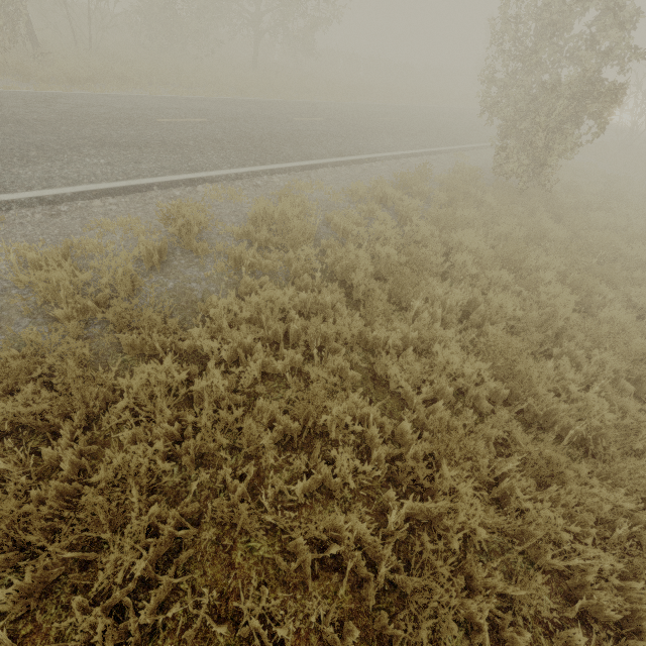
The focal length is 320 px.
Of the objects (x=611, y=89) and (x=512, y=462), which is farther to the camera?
(x=611, y=89)

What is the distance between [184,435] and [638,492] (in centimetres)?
460

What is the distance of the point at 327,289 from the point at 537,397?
128 inches

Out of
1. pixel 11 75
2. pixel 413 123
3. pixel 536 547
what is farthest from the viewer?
pixel 413 123

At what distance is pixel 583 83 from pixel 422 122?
8.89 metres

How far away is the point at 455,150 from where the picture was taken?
44.7 feet

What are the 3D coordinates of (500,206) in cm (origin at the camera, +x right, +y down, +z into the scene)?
(482, -318, 880)

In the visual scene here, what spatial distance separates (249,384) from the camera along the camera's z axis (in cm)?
379

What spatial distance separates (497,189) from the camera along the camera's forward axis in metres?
10.0

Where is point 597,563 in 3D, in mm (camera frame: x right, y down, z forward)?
(2346, 2061, 2766)

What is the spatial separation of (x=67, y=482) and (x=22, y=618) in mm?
874

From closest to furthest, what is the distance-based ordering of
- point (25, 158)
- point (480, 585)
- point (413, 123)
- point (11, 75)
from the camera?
point (480, 585) < point (25, 158) < point (11, 75) < point (413, 123)

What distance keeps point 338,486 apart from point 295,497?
1.37 ft

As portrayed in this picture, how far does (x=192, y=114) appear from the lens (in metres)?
10.2

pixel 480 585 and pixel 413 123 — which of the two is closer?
pixel 480 585

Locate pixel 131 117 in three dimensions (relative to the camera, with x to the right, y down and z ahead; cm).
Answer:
(-533, -572, 899)

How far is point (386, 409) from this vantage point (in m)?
3.94

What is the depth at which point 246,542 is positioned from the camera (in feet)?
8.95

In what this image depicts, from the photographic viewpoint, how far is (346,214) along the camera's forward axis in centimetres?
723

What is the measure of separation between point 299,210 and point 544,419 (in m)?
5.36

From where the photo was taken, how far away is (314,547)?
9.12 feet

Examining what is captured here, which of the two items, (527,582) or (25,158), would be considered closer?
(527,582)

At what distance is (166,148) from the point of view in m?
7.82
